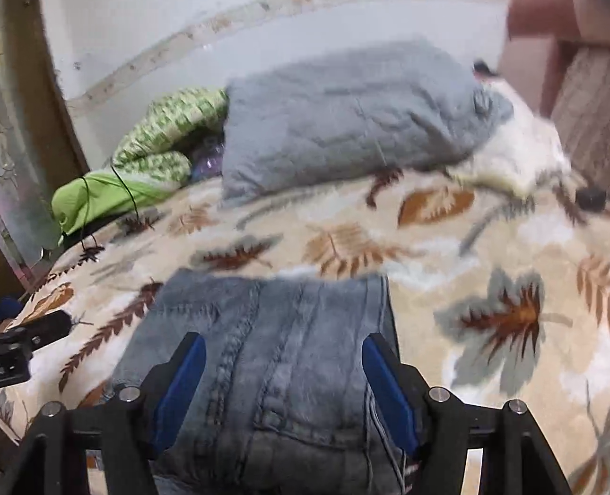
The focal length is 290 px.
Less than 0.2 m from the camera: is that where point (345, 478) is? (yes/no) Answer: Yes.
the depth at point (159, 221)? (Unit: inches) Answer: Maybe 25.6 in.
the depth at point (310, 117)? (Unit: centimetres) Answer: Estimated at 55.2 cm.
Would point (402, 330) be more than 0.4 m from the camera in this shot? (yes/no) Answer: No.
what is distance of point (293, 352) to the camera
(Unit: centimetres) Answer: Close to 19.3 cm.
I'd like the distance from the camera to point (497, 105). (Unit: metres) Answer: 0.418 m or so.
